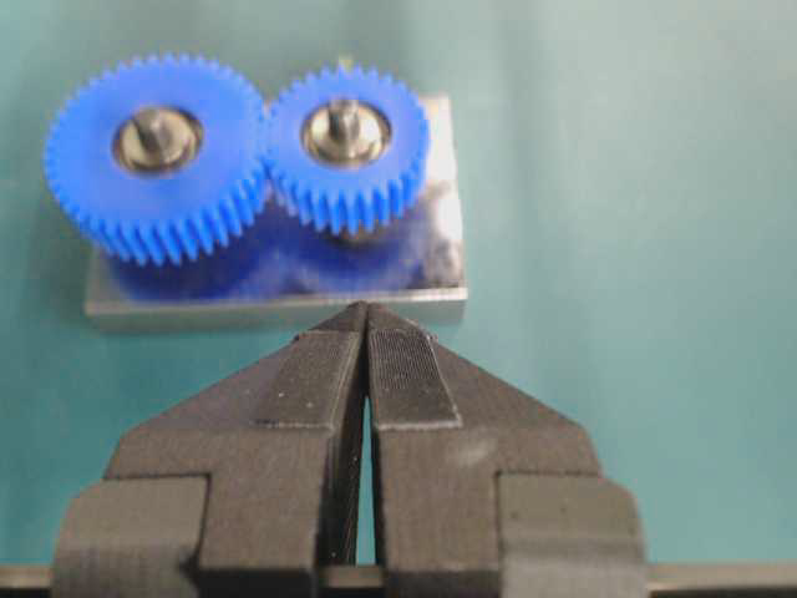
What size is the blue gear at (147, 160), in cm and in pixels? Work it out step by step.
Physical span ≈ 8.0 cm
Edge pixels: (44, 162), (262, 158)
Span in the image = √((262 - 44)² + (162 - 158)²) = 218 px
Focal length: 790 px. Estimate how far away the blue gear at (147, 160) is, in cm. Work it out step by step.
Distance = focal length × physical span / span in the image = 790 × 8.0 / 218 = 29.0 cm
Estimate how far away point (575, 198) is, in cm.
35.3
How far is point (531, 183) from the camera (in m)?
0.357
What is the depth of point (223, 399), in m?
0.097
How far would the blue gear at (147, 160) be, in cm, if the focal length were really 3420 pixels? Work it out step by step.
Distance = focal length × physical span / span in the image = 3420 × 8.0 / 218 = 125.5 cm
